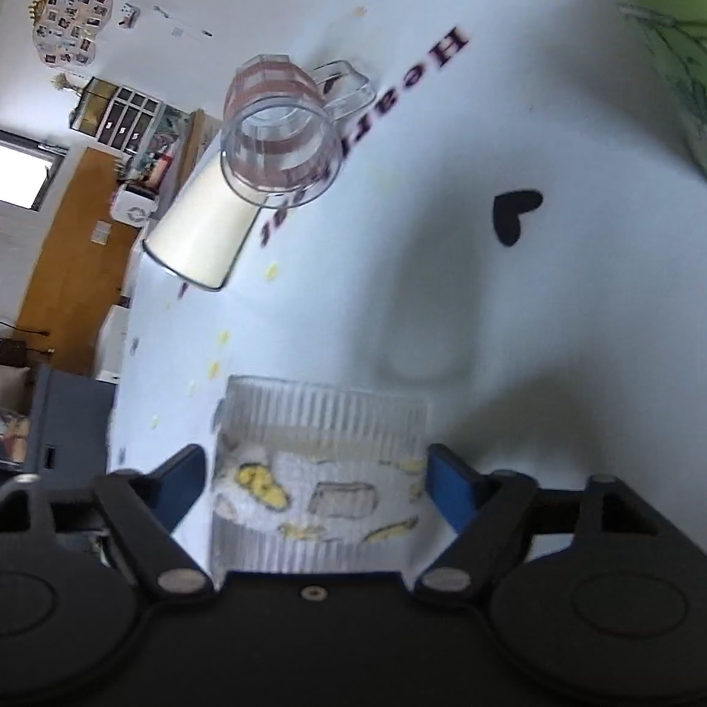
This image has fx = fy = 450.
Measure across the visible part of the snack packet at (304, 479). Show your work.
Actual size ≈ 5.8 cm
Opposite edges: (213, 476), (425, 483)
Size in pixels = sqrt((425 - 213)^2 + (483 - 476)^2) = 212 px
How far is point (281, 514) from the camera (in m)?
0.111
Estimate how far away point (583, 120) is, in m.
0.131
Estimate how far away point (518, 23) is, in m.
0.165
